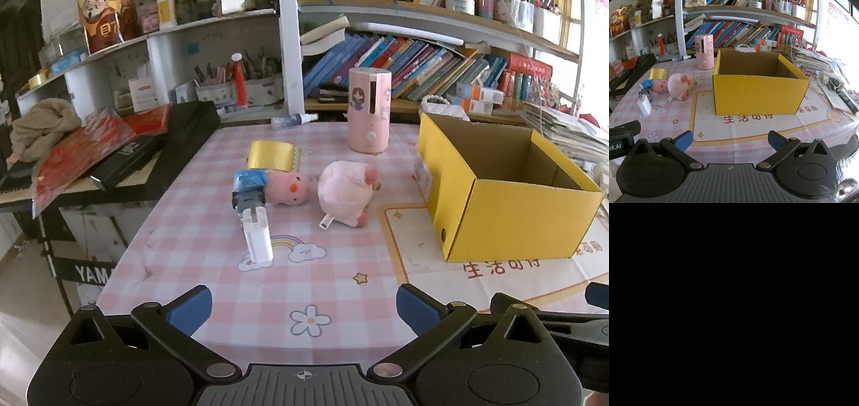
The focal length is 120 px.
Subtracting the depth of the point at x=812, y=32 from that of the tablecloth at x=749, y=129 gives -16.2 inches.
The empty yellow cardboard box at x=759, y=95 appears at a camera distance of 10.5 inches.
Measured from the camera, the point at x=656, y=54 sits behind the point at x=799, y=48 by 5.7 inches.
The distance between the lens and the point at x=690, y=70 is 20.5 inches.
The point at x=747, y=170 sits 2.1 inches from the camera.
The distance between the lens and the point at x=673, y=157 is 2.5 inches.
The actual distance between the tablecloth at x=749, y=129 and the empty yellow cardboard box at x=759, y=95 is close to 3.4 inches.
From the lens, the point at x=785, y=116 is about 12.3 inches away.
